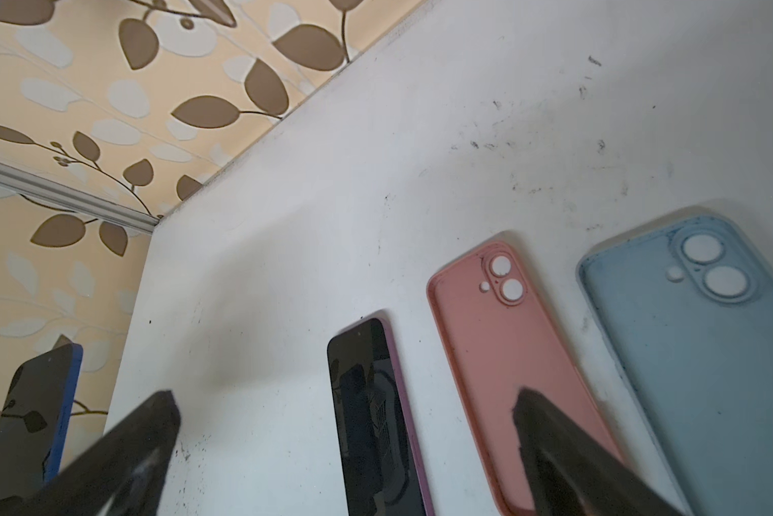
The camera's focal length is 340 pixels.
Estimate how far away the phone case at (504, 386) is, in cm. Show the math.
Actual span ≈ 7.3 cm
Endpoints: (464, 407), (568, 354)
Apparent span = √((568 - 464)² + (407 - 354)²) = 117 px
Distance from the camera = focal length × actual span / apparent span = 340 × 7.3 / 117 = 21.2 cm
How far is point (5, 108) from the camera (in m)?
0.577
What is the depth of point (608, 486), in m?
0.064
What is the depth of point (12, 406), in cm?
26.0
